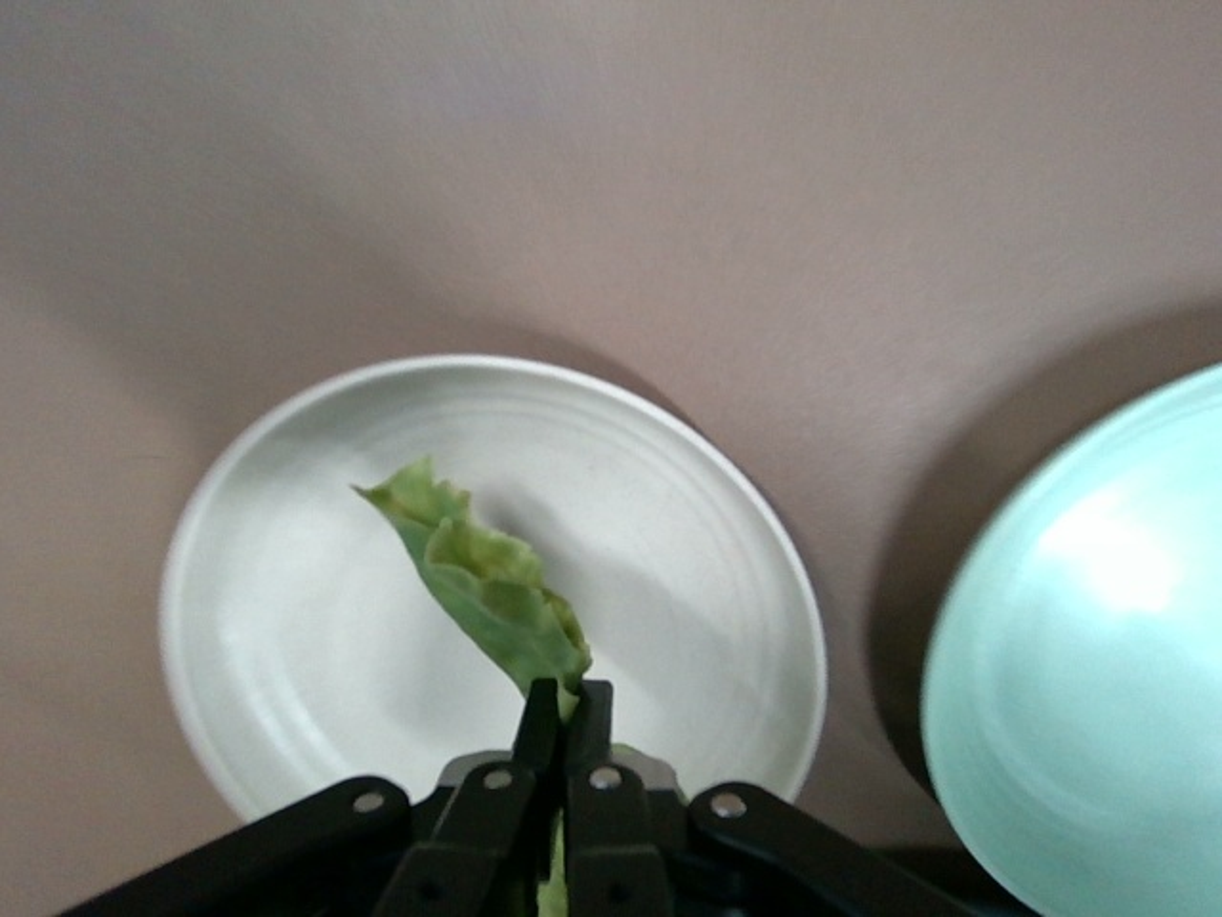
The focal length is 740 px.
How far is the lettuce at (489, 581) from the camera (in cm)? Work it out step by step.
Real size ≈ 5.7 cm
Opposite edges: (392, 475), (579, 680)
Size in the image = √((579 - 392)² + (680 - 475)²) = 277 px
Distance = focal length × real size / size in the image = 740 × 5.7 / 277 = 15.2 cm
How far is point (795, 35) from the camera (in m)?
0.19
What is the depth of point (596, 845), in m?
0.10
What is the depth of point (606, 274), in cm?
21.1
